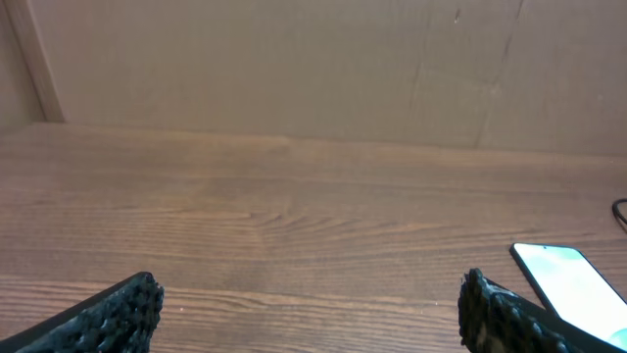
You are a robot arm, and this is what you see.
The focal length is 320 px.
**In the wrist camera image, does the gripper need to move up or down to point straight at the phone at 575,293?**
down

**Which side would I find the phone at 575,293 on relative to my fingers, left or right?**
right

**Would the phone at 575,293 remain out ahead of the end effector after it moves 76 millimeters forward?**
Yes.

